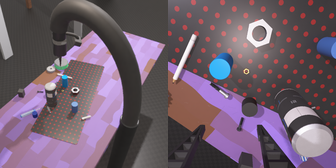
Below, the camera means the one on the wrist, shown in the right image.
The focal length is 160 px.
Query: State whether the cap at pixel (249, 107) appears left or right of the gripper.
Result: Right
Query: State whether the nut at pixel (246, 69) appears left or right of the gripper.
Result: Right
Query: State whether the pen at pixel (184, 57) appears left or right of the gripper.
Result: Left
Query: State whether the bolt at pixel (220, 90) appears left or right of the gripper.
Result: Left
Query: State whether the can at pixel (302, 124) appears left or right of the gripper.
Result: Right
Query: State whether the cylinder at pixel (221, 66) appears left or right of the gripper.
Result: Left
